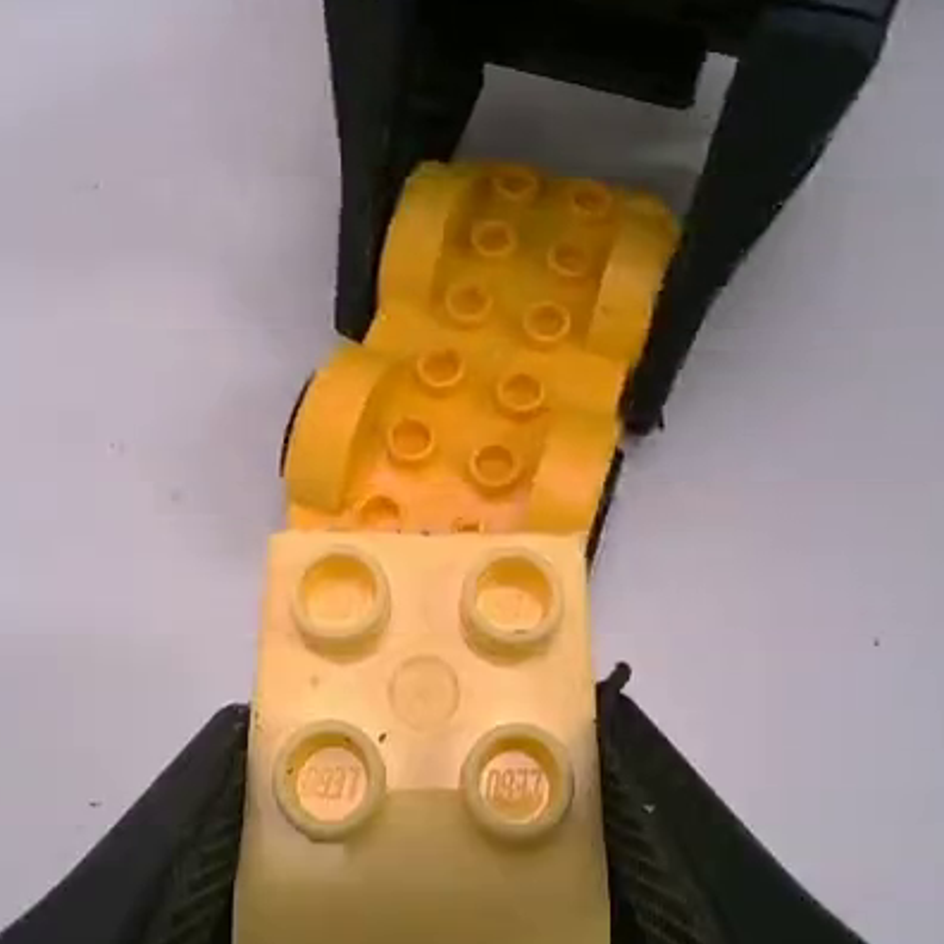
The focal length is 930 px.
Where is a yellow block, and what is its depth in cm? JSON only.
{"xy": [425, 799], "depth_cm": 8.2}
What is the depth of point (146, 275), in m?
0.22
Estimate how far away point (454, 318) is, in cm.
18.5
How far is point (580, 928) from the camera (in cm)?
7.9
